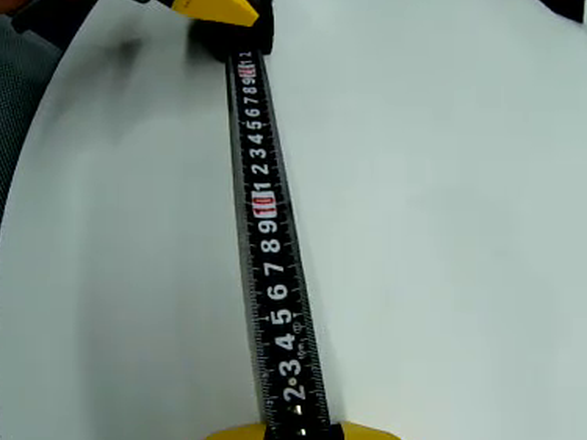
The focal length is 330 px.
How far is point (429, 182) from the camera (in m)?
0.157
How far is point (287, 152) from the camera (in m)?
0.165
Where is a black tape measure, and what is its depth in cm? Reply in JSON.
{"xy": [285, 346], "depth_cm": 11.7}
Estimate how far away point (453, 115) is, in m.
0.171
